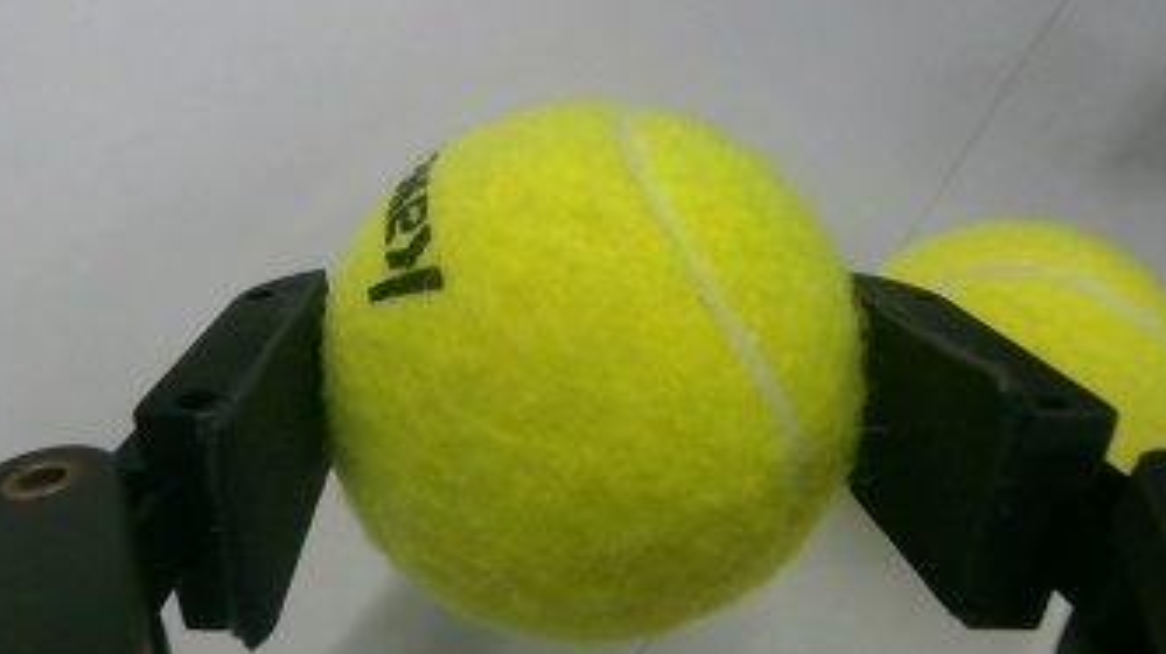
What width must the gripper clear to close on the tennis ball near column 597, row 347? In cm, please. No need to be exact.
6cm or so.
